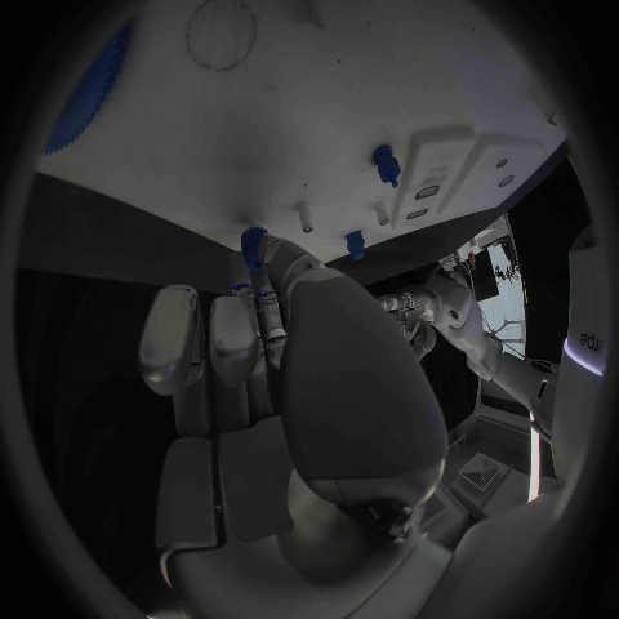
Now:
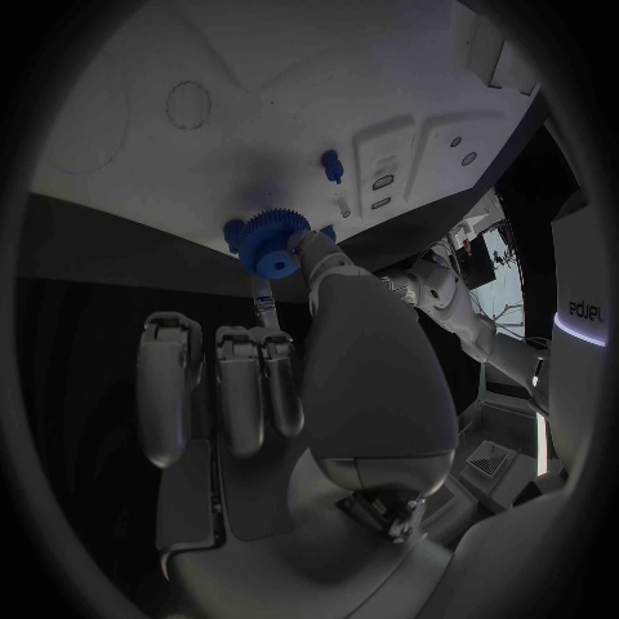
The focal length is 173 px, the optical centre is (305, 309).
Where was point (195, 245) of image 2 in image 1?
[203, 240]
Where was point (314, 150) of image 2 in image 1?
[369, 140]
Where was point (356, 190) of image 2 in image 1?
[397, 196]
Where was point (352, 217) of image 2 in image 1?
[387, 225]
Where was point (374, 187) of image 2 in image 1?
[417, 196]
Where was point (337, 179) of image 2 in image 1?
[392, 181]
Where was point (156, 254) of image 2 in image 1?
[154, 248]
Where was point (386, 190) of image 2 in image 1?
[426, 200]
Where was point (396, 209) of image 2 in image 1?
[427, 221]
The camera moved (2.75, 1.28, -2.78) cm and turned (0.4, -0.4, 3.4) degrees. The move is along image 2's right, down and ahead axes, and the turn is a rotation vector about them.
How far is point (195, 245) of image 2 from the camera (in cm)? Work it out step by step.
Match in image 1: (203, 240)
Lens distortion: too large to triangulate
Depth ~ 15.5 cm
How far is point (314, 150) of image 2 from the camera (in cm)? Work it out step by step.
Match in image 1: (369, 140)
Lens distortion: too large to triangulate
Depth ~ 10.9 cm
